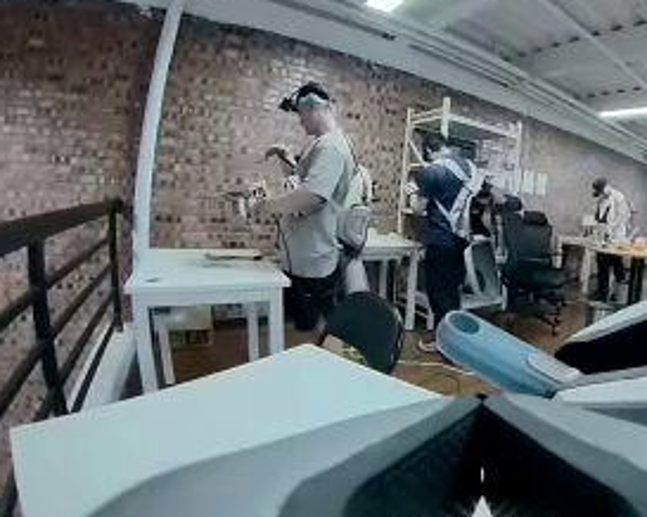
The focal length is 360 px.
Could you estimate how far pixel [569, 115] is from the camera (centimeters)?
The depth is 369.6 centimeters.
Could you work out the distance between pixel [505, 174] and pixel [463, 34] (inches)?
62.7 inches or so.
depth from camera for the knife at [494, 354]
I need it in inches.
It's roughly 5.4 inches from the lens.
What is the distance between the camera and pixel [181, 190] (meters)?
About 2.717 meters.
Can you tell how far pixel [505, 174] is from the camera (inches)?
I'd say 122.9 inches.
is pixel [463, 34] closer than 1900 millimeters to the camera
No
